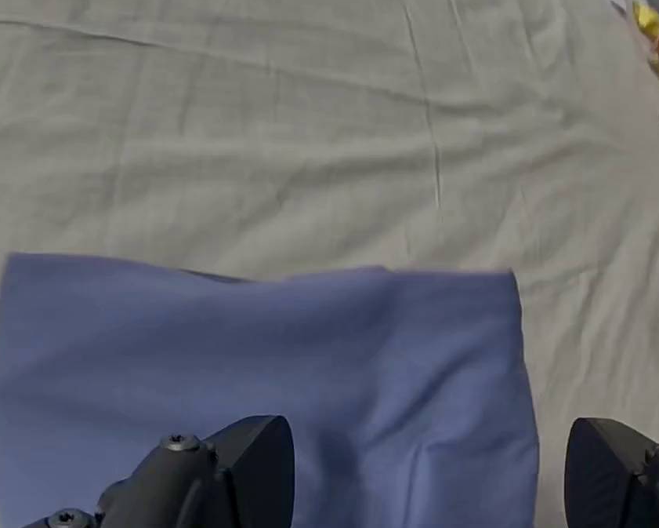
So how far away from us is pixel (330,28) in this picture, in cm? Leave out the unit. 31.4
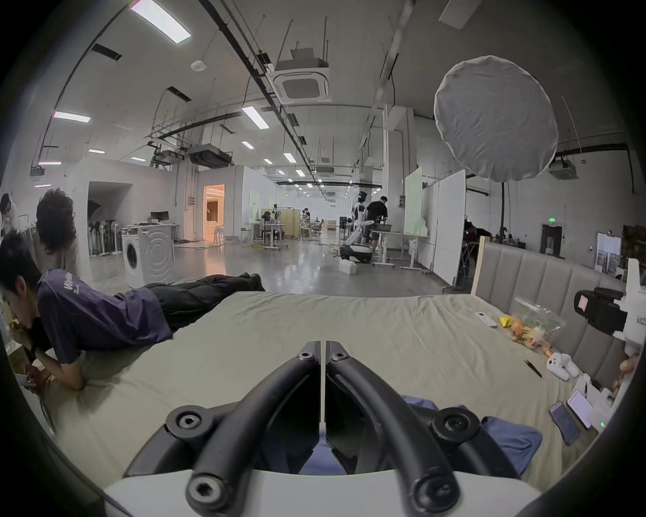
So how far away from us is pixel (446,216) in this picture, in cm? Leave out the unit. 276.4
